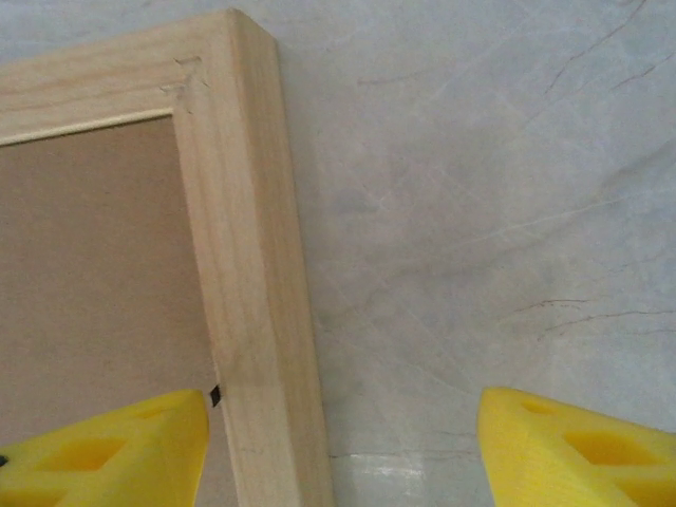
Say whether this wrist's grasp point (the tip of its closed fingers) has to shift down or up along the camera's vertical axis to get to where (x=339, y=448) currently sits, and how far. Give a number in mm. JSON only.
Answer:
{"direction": "down", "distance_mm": 24}

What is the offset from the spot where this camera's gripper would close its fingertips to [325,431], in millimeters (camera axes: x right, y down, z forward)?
(-4, 19, 34)

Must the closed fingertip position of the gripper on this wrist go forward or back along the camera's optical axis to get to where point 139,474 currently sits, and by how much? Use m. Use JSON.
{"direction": "back", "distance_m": 0.028}

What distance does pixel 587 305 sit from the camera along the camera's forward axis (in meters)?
0.10

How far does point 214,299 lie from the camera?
10.1cm

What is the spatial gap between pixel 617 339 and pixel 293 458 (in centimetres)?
8.6

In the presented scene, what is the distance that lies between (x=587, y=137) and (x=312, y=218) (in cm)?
7.0

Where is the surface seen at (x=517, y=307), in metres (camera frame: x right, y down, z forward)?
(0.047, 0.014, 0.107)

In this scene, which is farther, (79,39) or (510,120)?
(79,39)

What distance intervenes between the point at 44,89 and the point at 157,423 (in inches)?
3.45

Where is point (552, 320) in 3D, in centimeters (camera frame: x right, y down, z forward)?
(5.6, 1.7, 10.5)

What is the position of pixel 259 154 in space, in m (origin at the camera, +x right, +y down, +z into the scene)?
(-0.017, -0.023, 0.095)

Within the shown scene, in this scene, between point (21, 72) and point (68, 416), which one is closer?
point (21, 72)

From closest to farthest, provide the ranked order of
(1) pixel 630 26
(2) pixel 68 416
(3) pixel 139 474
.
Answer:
(3) pixel 139 474 < (1) pixel 630 26 < (2) pixel 68 416

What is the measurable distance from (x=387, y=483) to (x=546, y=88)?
117mm

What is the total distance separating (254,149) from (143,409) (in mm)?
59

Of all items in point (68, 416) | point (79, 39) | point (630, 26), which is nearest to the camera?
point (630, 26)

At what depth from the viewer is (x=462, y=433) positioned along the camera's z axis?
4.59 inches

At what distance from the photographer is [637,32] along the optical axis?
0.294 feet

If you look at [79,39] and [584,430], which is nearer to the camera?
[584,430]

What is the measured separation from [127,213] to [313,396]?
7.6cm

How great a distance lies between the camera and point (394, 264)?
11.2 centimetres

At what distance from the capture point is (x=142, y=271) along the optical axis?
125mm

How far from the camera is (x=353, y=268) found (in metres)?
0.12

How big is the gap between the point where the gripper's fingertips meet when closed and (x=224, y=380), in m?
0.03

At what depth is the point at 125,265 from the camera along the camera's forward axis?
126 millimetres

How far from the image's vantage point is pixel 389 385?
0.12 meters
